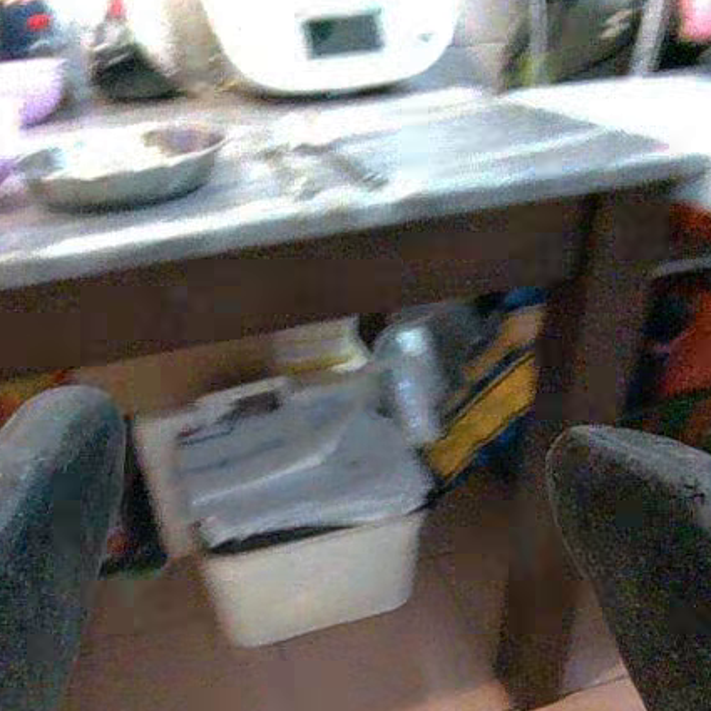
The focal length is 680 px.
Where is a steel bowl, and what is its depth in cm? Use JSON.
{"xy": [87, 158], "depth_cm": 53.1}
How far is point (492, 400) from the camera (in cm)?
98.7
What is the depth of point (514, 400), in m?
0.977
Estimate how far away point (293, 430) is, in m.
0.987
